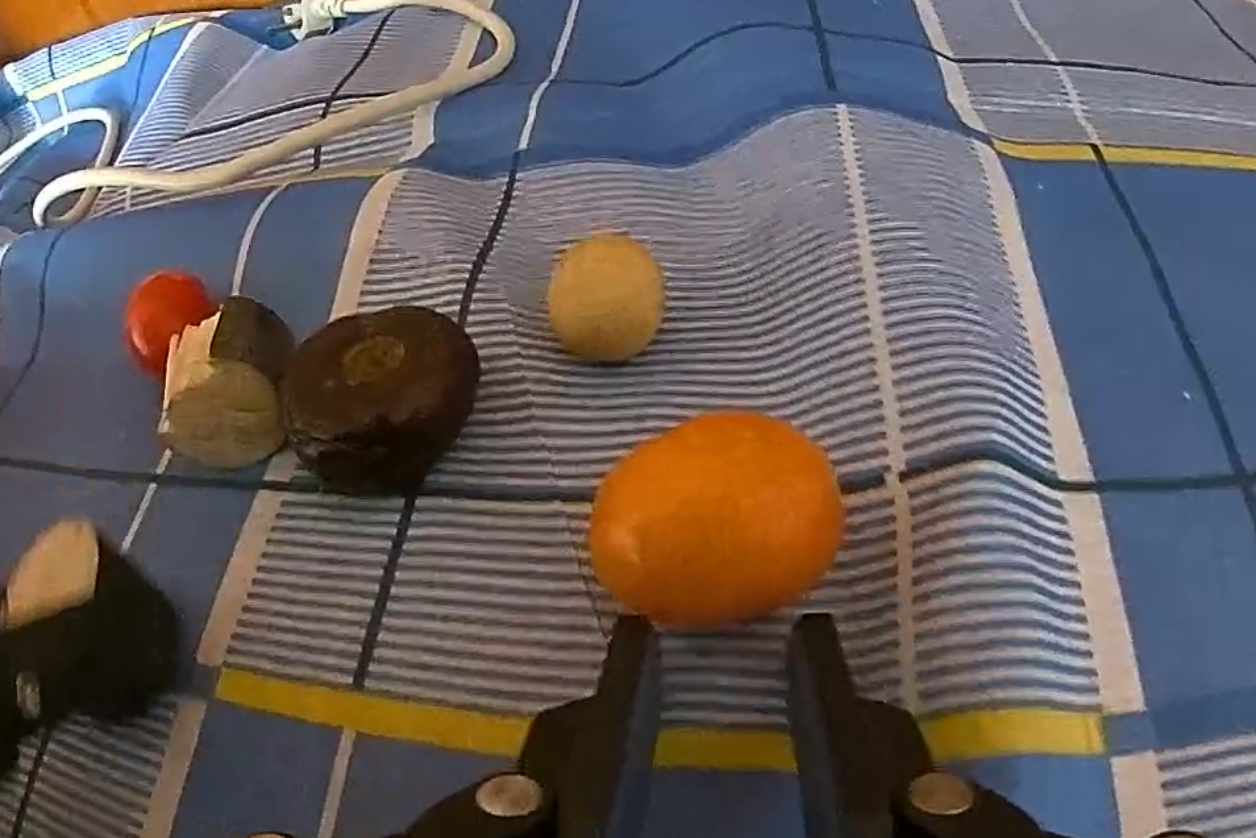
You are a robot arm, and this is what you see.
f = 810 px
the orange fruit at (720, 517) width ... 1.5 inches
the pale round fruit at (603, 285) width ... 0.9 inches
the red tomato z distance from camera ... 6.8 inches
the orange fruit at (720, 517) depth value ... 4.4 inches
